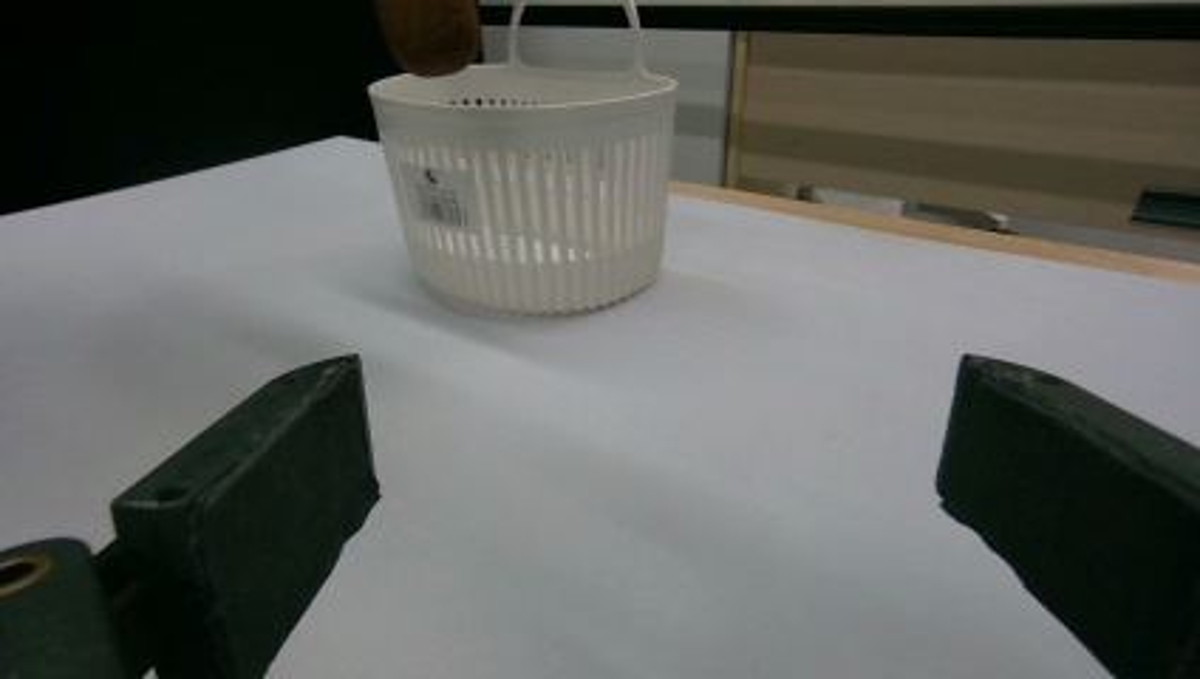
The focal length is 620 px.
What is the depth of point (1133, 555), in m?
0.064
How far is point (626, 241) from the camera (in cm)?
30.2
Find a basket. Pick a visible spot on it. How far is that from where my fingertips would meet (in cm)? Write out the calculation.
Where the fingertips would meet: pixel (647, 374), depth ≈ 11.2 cm
Basket: pixel (527, 148), depth ≈ 26.1 cm
Ahead = object depth - fingertip depth = 26.1 - 11.2 = 14.9 cm
Right of the fingertips ≈ -3.9 cm
Down from the fingertips ≈ -8.7 cm
Distance = sqrt(ahead^2 + right^2 + down^2) = sqrt(14.9^2 + (-3.9)^2 + (-8.7)^2) = 17.7 cm
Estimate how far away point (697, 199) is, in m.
0.461
